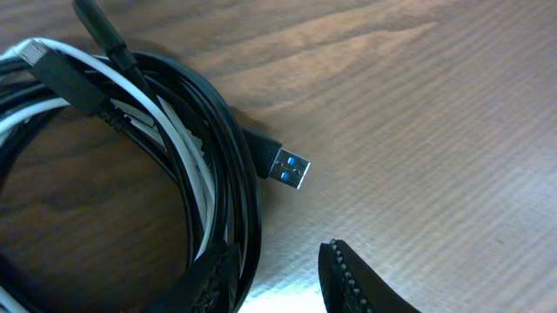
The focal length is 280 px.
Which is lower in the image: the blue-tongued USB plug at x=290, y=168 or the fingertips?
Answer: the fingertips
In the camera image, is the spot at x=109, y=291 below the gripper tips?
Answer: yes
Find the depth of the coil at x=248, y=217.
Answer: 0.105 m
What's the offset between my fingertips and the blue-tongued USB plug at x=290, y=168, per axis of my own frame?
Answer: 0.005 m to the right, 0.015 m up and 0.036 m forward
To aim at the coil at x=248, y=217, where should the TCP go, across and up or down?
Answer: 0.011 m to the left and 0.006 m up
